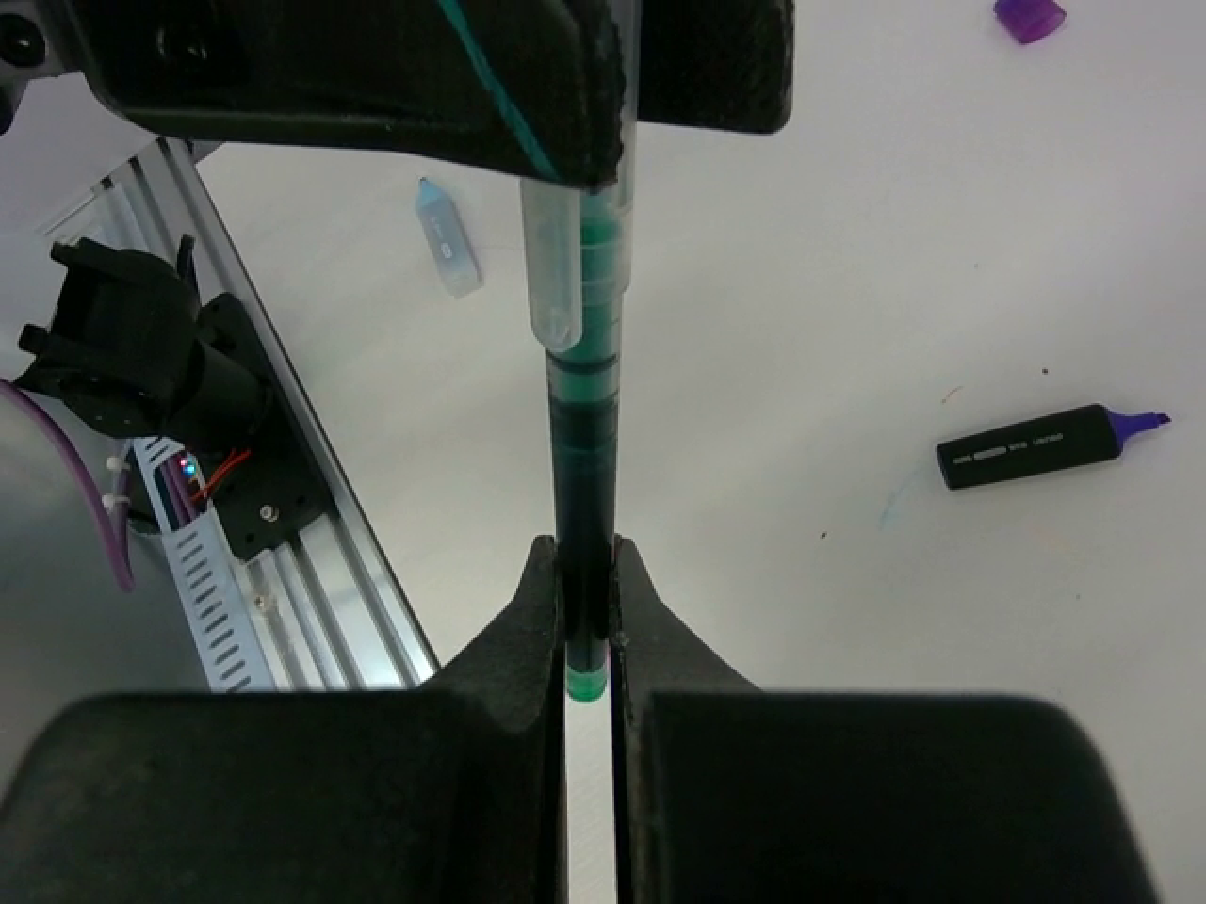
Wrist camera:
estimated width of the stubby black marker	2.6 centimeters
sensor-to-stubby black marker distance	33.5 centimeters
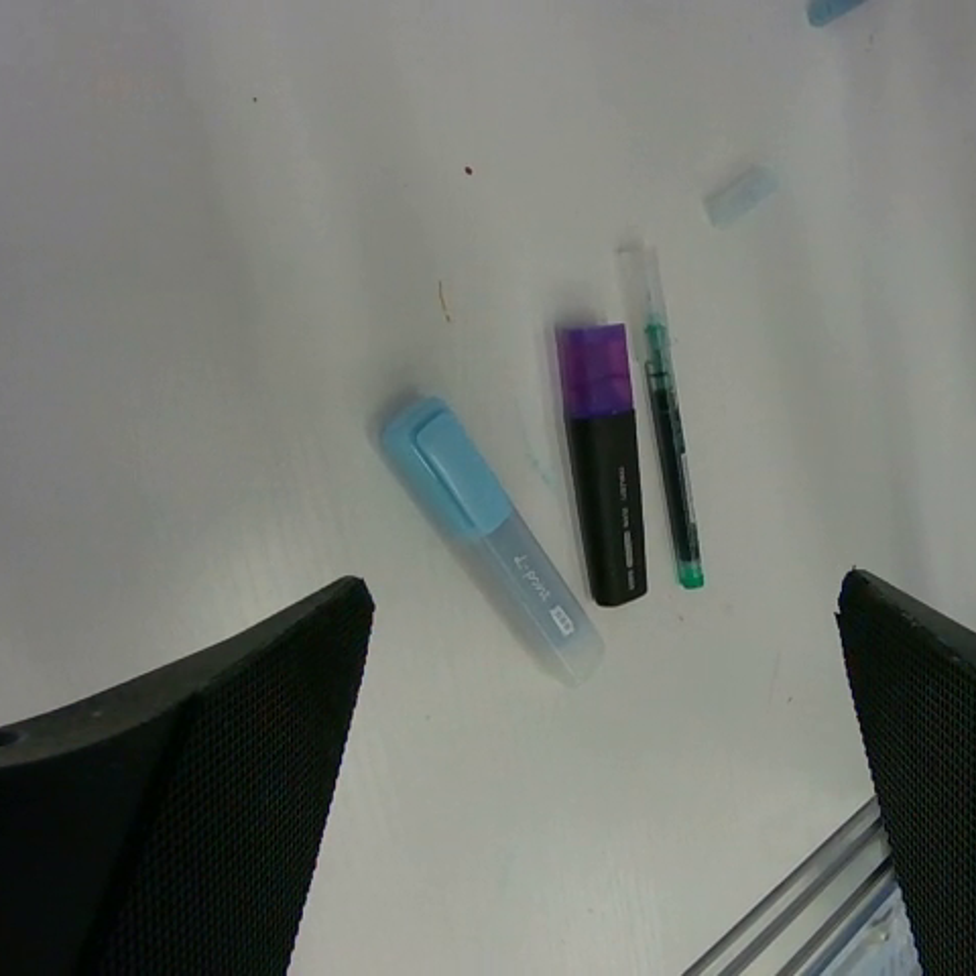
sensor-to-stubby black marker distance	28.6 centimeters
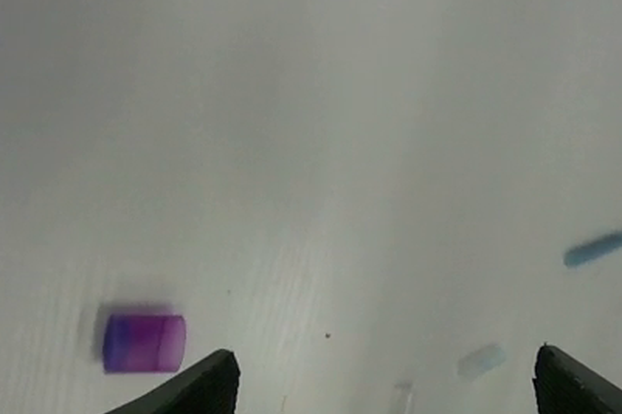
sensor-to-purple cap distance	26.6 centimeters
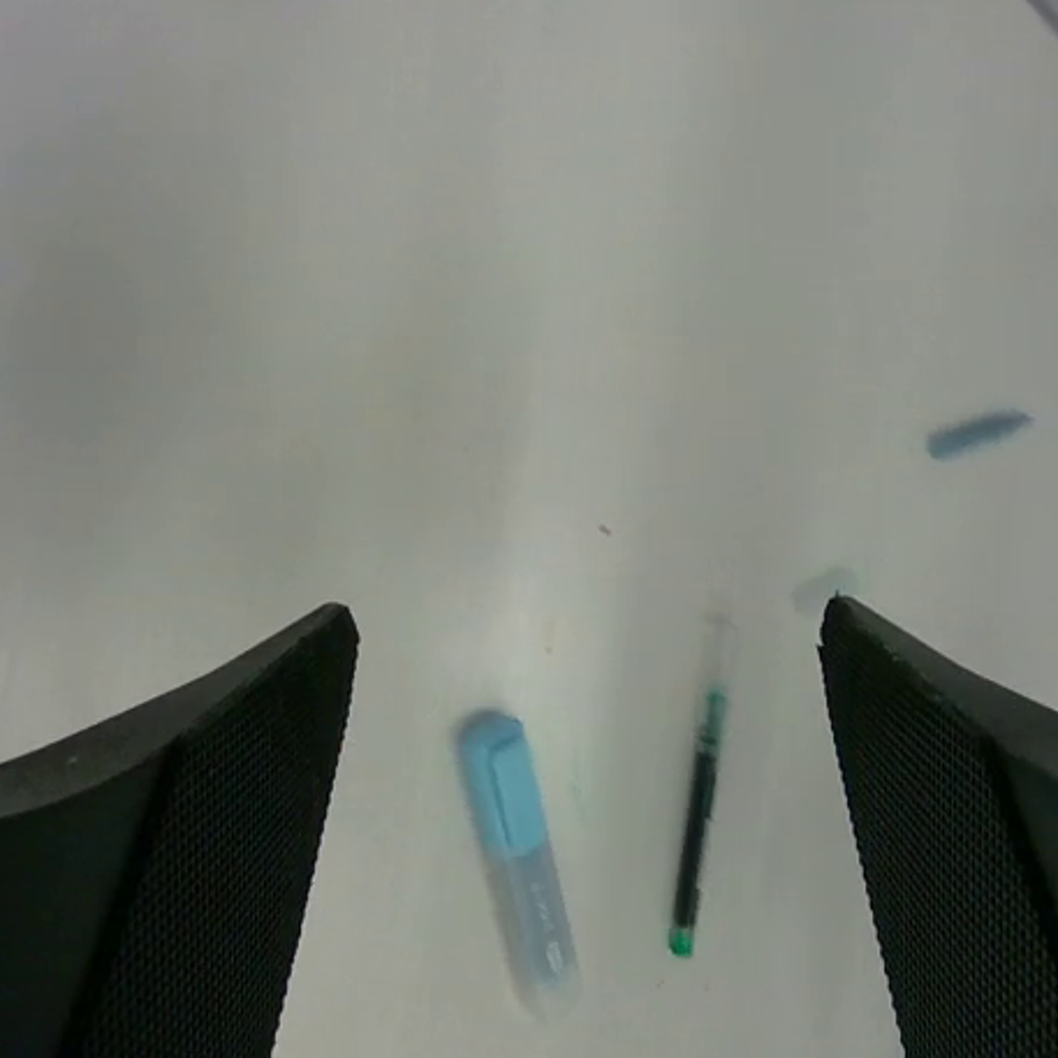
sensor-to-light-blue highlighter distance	30.5 centimeters
